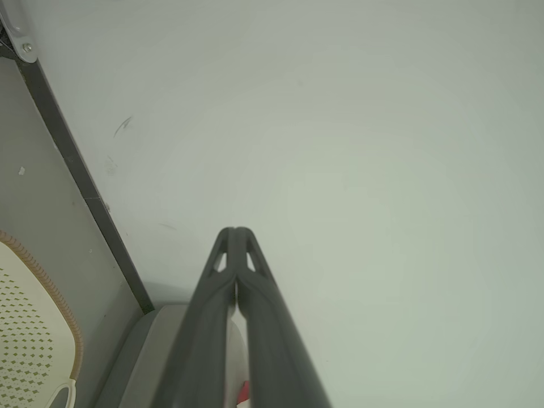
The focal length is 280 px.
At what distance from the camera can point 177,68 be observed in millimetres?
469

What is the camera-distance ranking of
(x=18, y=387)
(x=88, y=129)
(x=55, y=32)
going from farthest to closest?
(x=88, y=129) > (x=55, y=32) > (x=18, y=387)

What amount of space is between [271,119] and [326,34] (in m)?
0.156

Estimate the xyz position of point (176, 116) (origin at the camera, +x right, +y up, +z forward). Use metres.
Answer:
(-0.182, 0.169, 0.511)

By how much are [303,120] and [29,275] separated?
47.6 centimetres

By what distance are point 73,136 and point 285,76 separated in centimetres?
45.5

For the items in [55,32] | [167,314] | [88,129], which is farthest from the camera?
[167,314]

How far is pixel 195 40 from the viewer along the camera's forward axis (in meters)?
0.445

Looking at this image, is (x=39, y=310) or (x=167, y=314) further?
(x=167, y=314)

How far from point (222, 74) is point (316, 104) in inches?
6.76

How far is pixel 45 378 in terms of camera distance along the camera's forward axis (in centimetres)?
36.0

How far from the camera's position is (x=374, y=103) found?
1.535 ft

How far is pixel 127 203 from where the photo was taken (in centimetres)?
61.3

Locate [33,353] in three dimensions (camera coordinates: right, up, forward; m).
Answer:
(-0.362, -0.231, 0.372)

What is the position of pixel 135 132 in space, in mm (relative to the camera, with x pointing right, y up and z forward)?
(-277, 147, 533)

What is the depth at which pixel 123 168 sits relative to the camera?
0.577m

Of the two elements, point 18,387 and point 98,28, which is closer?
point 18,387

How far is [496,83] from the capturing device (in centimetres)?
43.1

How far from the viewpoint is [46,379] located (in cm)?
35.9

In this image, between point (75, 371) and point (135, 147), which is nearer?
point (75, 371)

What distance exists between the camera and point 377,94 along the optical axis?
1.516 ft

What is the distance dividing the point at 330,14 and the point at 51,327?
64.5cm

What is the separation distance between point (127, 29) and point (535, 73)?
648 mm
